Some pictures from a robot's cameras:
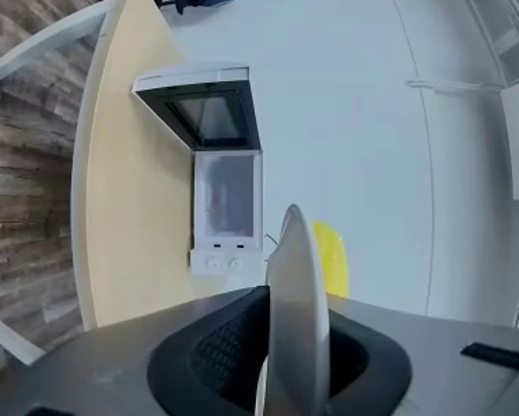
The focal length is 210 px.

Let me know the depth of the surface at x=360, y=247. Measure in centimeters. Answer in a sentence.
The surface at x=360, y=247 sits about 114.5 cm away.
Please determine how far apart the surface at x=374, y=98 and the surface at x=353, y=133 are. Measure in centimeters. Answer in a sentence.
That's roughly 28.2 cm.
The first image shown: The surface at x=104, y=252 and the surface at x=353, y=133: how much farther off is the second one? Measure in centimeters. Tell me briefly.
Approximately 80.2 cm.
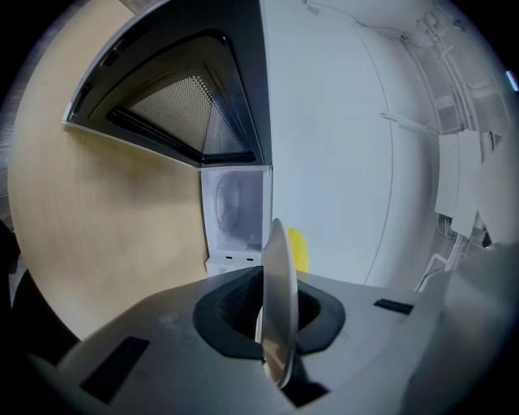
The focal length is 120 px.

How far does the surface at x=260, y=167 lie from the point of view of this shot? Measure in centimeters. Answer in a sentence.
Its depth is about 31.7 cm.
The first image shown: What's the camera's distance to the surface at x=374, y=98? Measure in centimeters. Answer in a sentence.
The camera is 107.8 cm from the surface at x=374, y=98.
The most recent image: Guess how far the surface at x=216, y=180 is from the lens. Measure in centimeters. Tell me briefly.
Maybe 36.1 cm.
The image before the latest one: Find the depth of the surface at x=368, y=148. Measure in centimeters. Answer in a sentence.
I'd say 110.3 cm.
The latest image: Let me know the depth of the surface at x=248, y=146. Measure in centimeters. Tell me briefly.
Around 21.8 cm.
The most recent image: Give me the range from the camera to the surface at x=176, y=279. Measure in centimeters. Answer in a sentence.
The surface at x=176, y=279 sits about 25.1 cm away.
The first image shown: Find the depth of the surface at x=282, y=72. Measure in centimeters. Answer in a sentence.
It's 109.5 cm away.
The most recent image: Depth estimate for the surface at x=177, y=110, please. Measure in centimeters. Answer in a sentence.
The camera is 10.1 cm from the surface at x=177, y=110.
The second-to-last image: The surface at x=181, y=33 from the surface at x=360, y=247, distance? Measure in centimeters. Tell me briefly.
Estimated: 179.3 cm.
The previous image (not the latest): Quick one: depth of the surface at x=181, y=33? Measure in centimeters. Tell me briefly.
110.8 cm.
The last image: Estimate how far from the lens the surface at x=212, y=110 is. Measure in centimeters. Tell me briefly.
Around 11.4 cm.
